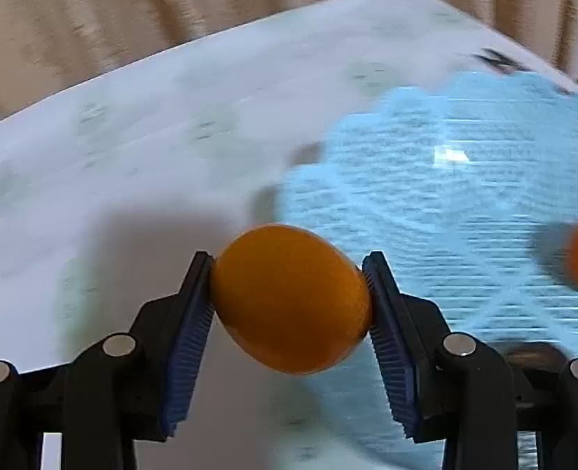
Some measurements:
As seen in the photo, which lies farther from the camera: the surface at (514,68) or the surface at (262,342)? -> The surface at (514,68)
Now find how far the surface at (534,70) is from the surface at (191,150). Write numbers in words. -> Two hundred eighty-three millimetres
the depth at the surface at (92,291)? Write numbers in words. -> Two hundred forty-six millimetres
For the surface at (534,70) and the surface at (136,351), which is farther from the camera? -> The surface at (534,70)
Of the surface at (191,150) and the surface at (180,78), which is a longer way from the camera? -> The surface at (180,78)
how far away is the surface at (92,291) from the surface at (180,78)
Write numbers in words. -> Two hundred thirty millimetres
how far apart the surface at (514,68) and the surface at (136,351)
Write numbers in words. -> Three hundred thirty-eight millimetres
